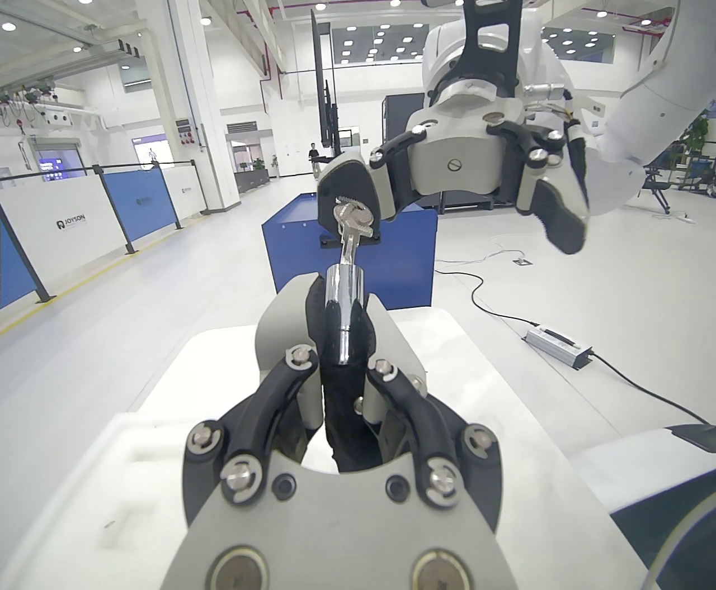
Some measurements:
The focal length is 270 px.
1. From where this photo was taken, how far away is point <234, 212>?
Looking through the camera, point <234, 212> is about 6010 mm away.
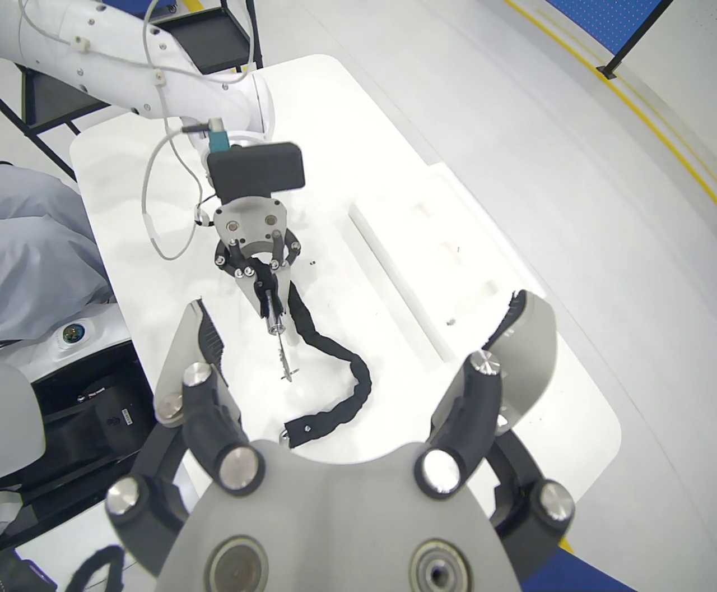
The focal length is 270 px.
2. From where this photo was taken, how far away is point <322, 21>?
Looking through the camera, point <322, 21> is about 1489 mm away.
